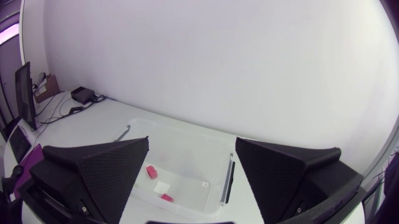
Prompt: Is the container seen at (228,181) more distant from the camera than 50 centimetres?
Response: no

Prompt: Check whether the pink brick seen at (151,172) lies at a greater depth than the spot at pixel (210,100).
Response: no

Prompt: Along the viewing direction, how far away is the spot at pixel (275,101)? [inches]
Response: about 17.5 inches

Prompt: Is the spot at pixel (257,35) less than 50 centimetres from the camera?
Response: yes

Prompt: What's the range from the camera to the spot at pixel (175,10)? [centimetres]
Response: about 40.6 centimetres

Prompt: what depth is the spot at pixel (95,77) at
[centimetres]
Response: about 76.9 centimetres

